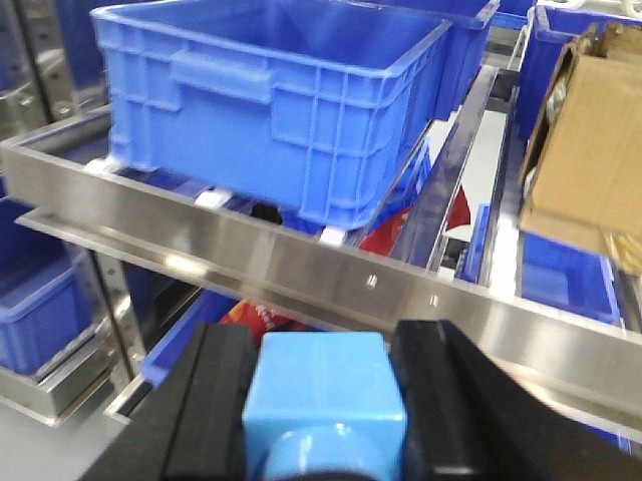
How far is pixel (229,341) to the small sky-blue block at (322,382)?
about 2.3 cm

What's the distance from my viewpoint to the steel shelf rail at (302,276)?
about 50.9 cm

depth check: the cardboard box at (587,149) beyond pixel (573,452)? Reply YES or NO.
YES

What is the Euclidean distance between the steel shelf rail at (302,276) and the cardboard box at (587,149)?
about 30.4 cm

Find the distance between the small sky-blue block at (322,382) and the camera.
about 9.7 cm

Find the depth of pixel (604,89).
about 45.6 cm

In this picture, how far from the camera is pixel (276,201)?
about 56.0 cm

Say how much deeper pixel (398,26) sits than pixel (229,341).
about 70.9 cm

